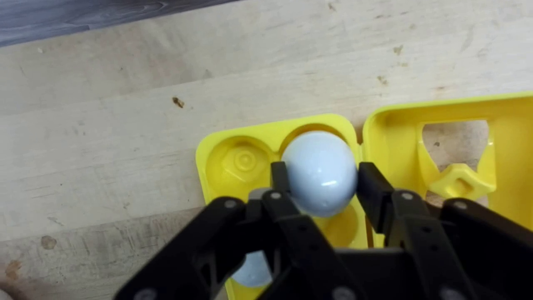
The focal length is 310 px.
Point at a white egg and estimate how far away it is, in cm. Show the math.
Pixel: (319, 159)
Endpoints: (310, 131), (334, 214)
Apparent size = sqrt((334 - 310)^2 + (214 - 131)^2) = 86 px
Physical size: about 4.9 cm
Distance = focal length * physical size / apparent size = 310 * 4.9 / 86 = 17.7 cm
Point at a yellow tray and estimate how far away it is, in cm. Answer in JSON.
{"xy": [237, 151], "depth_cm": 21.7}
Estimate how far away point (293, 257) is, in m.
0.086
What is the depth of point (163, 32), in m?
0.202
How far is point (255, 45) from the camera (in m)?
0.205
